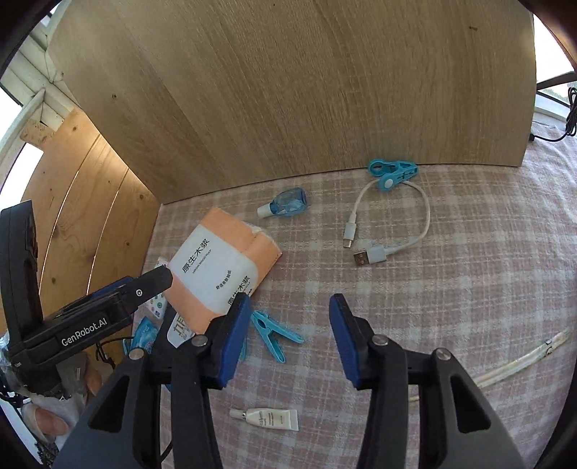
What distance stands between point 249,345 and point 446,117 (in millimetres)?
282

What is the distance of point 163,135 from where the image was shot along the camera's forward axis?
0.217 meters

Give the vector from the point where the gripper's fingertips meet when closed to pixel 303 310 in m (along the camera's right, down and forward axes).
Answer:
(0.012, 0.025, 0.062)

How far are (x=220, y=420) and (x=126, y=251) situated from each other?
29.0 cm

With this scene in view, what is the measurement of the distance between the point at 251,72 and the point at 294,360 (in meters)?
0.252

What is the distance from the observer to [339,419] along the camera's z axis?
0.456 feet

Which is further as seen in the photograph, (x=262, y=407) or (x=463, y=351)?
(x=262, y=407)

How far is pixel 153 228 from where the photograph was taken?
1.120 ft

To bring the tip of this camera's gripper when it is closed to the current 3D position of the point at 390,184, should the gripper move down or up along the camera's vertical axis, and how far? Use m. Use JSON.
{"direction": "up", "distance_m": 0.089}

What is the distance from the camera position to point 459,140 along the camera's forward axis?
0.491ft

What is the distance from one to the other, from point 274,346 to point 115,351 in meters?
0.287

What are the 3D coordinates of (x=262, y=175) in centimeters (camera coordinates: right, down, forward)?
(-3.1, -7.7, 25.6)

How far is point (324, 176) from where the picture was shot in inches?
9.20

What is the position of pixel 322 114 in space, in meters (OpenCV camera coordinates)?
(0.030, -0.112, 0.174)

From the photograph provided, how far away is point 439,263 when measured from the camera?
156 millimetres

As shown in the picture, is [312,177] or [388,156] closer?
[388,156]

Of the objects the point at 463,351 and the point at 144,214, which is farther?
the point at 144,214

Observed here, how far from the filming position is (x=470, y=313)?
129 mm

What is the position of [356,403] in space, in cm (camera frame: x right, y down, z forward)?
(5.5, 13.4, 14.0)

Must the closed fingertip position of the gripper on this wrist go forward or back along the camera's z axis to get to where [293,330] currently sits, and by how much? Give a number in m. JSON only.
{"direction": "forward", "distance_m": 0.058}

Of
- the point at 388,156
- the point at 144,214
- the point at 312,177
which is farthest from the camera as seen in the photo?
the point at 144,214

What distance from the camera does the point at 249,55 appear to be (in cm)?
13.4

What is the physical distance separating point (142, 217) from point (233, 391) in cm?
31.0

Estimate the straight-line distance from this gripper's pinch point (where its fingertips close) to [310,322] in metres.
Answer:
0.067

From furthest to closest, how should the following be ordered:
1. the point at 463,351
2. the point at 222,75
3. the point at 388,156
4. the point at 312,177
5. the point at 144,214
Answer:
1. the point at 144,214
2. the point at 312,177
3. the point at 388,156
4. the point at 222,75
5. the point at 463,351

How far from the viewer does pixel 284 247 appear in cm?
22.2

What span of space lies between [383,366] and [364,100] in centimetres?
18.6
